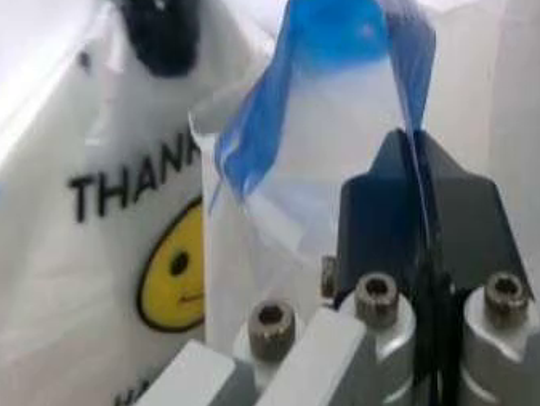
### I need to know which is nearer the camera, the spot at pixel 39,74 or the spot at pixel 439,220. Answer in a sentence.
Pretty sure it's the spot at pixel 439,220.

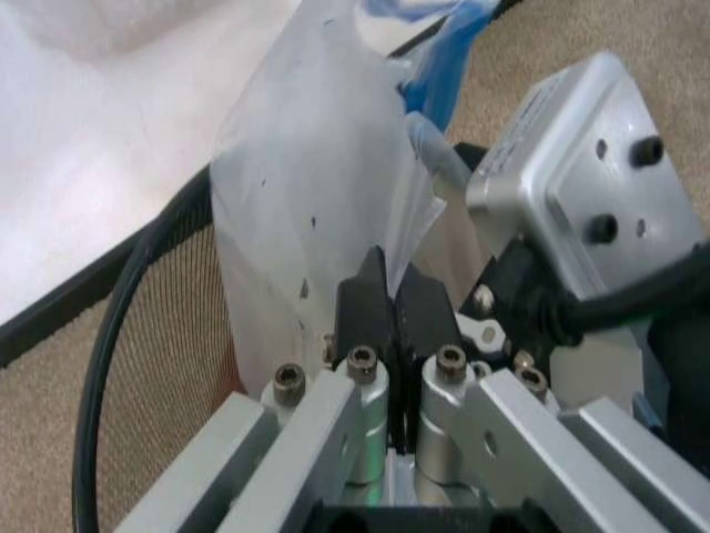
### I need to know which is nearer the camera, the spot at pixel 142,384 or the spot at pixel 665,227. Answer in a sentence.
Pretty sure it's the spot at pixel 665,227.

